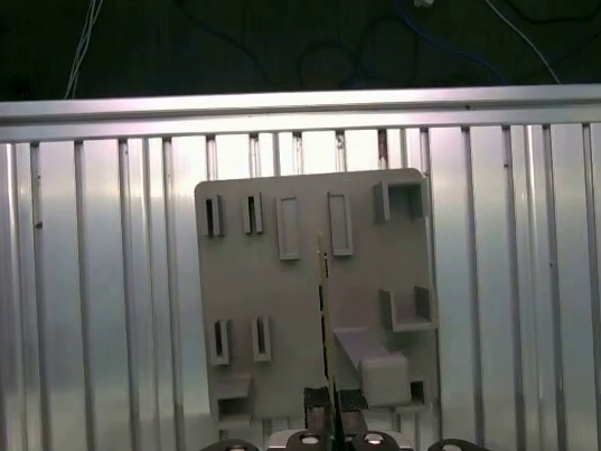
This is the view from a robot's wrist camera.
What's the distance from my viewpoint to the surface at [448, 8]? Answer in a sentence.
=> The surface at [448, 8] has a depth from the camera of 1.292 metres.
Please tell me the depth of the grey fixture plate near [274, 289] as seen from the camera. Answer in a sentence.
=> Seen from the camera, the grey fixture plate near [274, 289] lies at a depth of 0.398 metres.
Along the viewing direction, how far away is the surface at [456, 201]? Answer in a sentence.
=> In this image, the depth of the surface at [456, 201] is roughly 0.415 metres.
